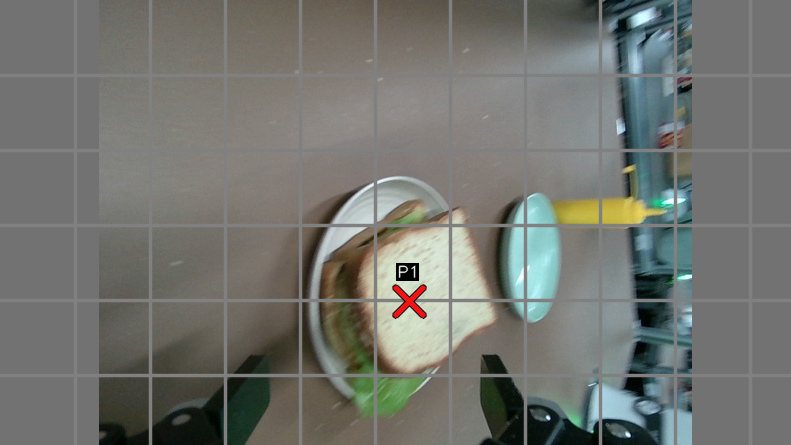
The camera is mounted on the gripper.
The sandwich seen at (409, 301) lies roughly 4.5 inches from the fingertips.
